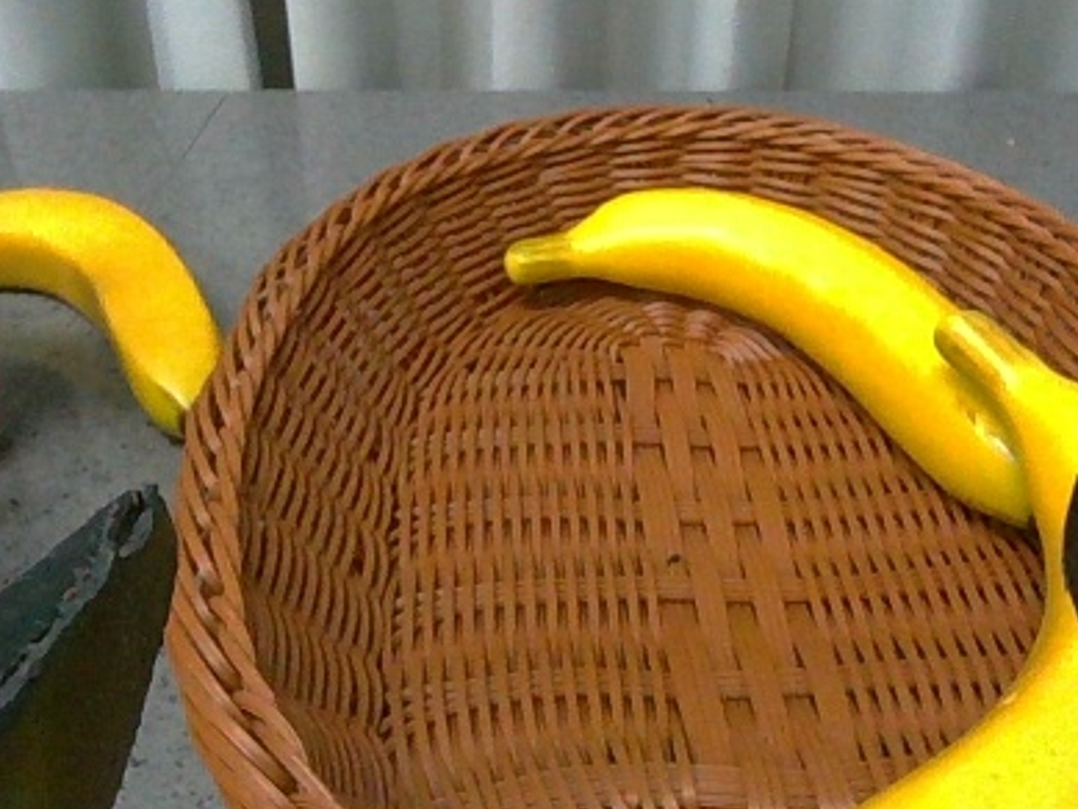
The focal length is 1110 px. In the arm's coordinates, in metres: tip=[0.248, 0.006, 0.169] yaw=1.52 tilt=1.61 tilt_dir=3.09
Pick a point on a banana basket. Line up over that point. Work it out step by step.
Banana basket: pixel (572, 602)
Spot straight below the gripper: below the image
Gap right in the image ≈ 0.006 m
Gap up in the image ≈ 0.132 m
Image right, in the arm's axes = (cos(yaw), sin(yaw)) = (cos(1.52), sin(1.52)) = (0.051, 0.999)
Image up, in the arm's axes = (-sin(yaw), cos(yaw)) = (-0.999, 0.051)
Move = gap right * image right + gap up * image up = 0.006 * (0.051, 0.999) + 0.132 * (-0.999, 0.051) = (-0.132, 0.013) m
Goal = tip + move = (0.248, 0.006) + (-0.132, 0.013) = (0.116, 0.019) m
Length of the move = sqrt((-0.132)^2 + 0.013^2) = 0.133 m
Lined up before the move (within 0.02 m)? 0.133 >= 0.02, so no
